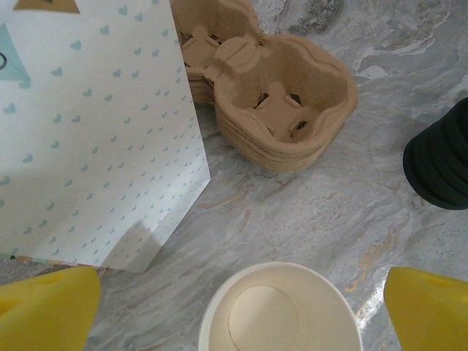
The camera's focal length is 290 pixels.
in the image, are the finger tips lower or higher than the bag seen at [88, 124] lower
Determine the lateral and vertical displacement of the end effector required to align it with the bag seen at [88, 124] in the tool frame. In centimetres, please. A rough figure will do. 6 centimetres to the left / 4 centimetres up
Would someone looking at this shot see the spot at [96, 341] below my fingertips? yes
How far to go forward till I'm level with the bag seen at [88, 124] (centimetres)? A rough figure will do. about 4 centimetres
